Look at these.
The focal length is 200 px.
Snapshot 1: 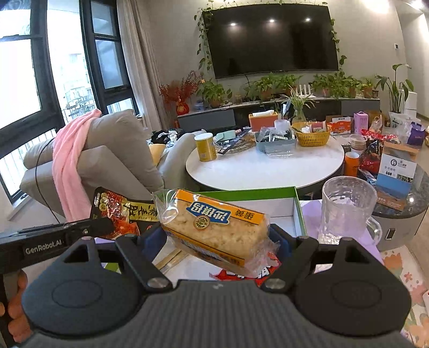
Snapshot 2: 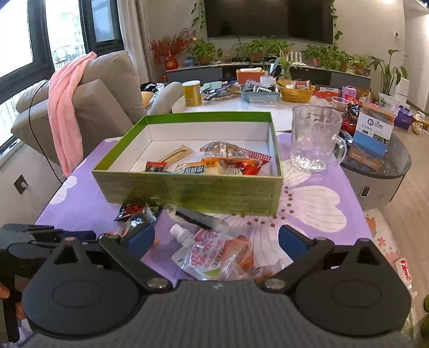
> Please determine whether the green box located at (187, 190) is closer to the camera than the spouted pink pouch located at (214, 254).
no
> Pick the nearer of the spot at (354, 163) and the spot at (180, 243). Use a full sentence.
For the spot at (354, 163) versus the spot at (180, 243), closer to the camera is the spot at (180, 243).
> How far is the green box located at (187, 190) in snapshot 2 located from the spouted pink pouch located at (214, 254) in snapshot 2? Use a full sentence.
The distance from the green box located at (187, 190) in snapshot 2 to the spouted pink pouch located at (214, 254) in snapshot 2 is 9.2cm.
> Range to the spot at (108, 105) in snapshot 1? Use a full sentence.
Looking through the camera, the spot at (108, 105) in snapshot 1 is about 172.8cm away.
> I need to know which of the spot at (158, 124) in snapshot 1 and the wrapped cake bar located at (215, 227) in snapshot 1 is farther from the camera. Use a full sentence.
In terms of distance to the camera, between the spot at (158, 124) in snapshot 1 and the wrapped cake bar located at (215, 227) in snapshot 1 the larger belongs to the spot at (158, 124) in snapshot 1.
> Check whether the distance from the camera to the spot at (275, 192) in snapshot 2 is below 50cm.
yes
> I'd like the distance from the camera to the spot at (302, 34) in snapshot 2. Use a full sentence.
The spot at (302, 34) in snapshot 2 is at a depth of 182.7cm.
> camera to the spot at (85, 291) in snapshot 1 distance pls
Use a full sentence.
Measured from the camera, the spot at (85, 291) in snapshot 1 is 4.3cm away.
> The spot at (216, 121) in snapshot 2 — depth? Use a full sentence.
The distance between the lens and the spot at (216, 121) in snapshot 2 is 40.9cm.
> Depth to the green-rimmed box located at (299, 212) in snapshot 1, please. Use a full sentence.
Along the camera's viewing axis, the green-rimmed box located at (299, 212) in snapshot 1 is 28.3cm out.
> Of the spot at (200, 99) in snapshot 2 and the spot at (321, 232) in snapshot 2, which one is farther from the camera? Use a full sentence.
Between the spot at (321, 232) in snapshot 2 and the spot at (200, 99) in snapshot 2, the more distant from the lens is the spot at (200, 99) in snapshot 2.
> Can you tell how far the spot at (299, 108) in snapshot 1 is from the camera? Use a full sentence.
The spot at (299, 108) in snapshot 1 appears at a camera distance of 103.7cm.
